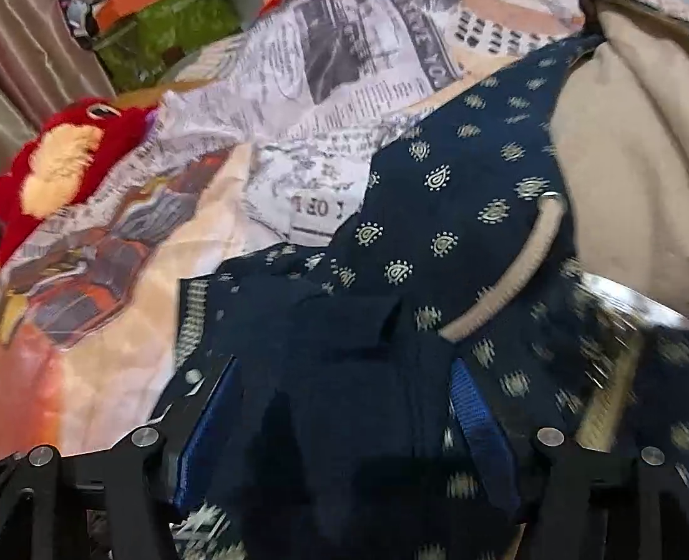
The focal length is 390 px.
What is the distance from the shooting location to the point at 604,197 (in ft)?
0.420

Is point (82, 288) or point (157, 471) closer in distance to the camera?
point (157, 471)

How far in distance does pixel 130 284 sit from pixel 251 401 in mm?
159

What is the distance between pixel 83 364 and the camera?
8.64 inches

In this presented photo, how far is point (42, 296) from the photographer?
23.0 cm

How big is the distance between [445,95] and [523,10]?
0.170m

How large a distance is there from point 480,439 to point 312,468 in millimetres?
74

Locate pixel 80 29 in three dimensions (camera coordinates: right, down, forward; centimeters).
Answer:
(-103.0, -95.3, 97.7)

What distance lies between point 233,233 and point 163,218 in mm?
66

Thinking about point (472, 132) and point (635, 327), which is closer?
point (635, 327)

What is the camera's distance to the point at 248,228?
0.243 meters

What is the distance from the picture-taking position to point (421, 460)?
128mm

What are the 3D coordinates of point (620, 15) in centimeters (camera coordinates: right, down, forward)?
(18.9, -17.6, 16.1)

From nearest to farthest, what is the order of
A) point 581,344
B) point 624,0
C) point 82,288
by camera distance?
point 581,344, point 624,0, point 82,288

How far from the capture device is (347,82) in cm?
31.6

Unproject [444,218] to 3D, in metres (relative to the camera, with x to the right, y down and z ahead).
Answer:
(0.038, -0.023, 0.141)

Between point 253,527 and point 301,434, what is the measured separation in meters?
0.050

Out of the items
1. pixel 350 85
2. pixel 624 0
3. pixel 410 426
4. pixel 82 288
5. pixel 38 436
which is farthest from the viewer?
pixel 350 85

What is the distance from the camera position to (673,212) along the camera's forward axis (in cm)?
10.4

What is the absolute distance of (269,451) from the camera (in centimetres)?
14.0

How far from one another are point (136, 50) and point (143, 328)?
1.324 meters

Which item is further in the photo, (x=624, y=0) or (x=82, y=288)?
(x=82, y=288)

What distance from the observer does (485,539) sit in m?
0.110
